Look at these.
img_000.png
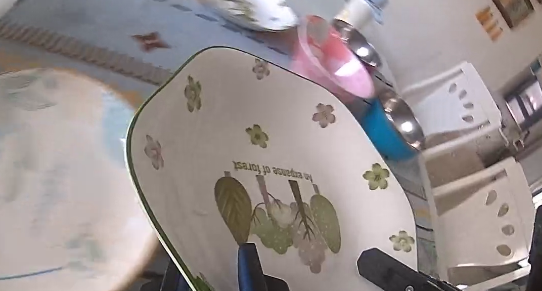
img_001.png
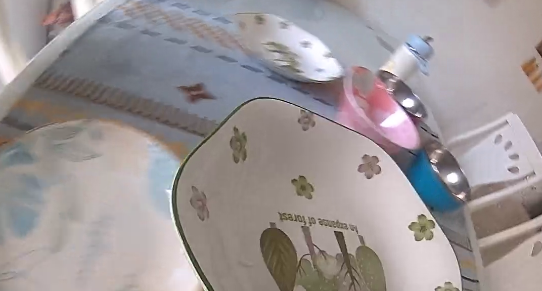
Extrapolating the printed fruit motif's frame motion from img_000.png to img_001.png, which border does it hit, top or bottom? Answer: bottom
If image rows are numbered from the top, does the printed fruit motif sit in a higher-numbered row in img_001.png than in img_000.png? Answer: yes
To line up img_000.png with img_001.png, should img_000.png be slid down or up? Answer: down
